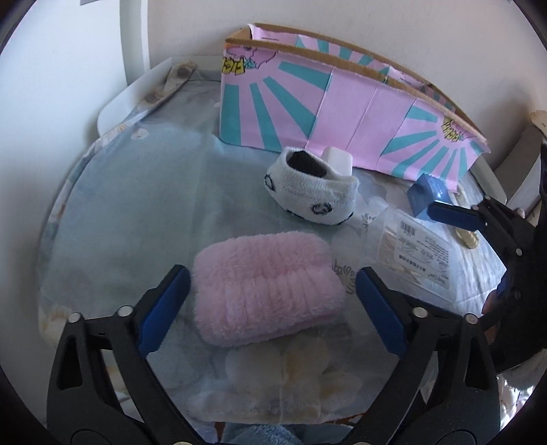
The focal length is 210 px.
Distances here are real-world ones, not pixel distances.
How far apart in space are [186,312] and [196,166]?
0.433ft

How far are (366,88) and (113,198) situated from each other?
247 millimetres

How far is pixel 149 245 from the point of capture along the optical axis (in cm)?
14.7

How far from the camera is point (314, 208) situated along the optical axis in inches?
6.23

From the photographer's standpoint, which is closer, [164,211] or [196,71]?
[164,211]

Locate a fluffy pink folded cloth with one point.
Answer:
(267, 284)

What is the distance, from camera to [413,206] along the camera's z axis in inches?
7.66

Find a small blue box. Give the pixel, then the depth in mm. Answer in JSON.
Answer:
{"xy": [429, 195], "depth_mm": 171}

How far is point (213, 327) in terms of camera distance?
0.313ft

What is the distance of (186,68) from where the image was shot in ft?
0.869

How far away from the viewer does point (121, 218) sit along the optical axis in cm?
15.4

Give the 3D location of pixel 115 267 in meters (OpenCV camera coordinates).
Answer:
(-0.127, 0.035, 0.132)

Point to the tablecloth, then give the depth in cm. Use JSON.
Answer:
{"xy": [137, 212], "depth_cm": 15.9}

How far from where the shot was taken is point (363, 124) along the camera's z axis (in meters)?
0.158

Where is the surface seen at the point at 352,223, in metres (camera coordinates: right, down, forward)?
(0.073, 0.000, 0.179)

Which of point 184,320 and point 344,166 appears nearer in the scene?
point 184,320

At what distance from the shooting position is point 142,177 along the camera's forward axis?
17.5 centimetres

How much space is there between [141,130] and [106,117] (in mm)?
53

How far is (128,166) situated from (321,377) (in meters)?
0.258

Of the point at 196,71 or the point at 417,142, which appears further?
the point at 196,71
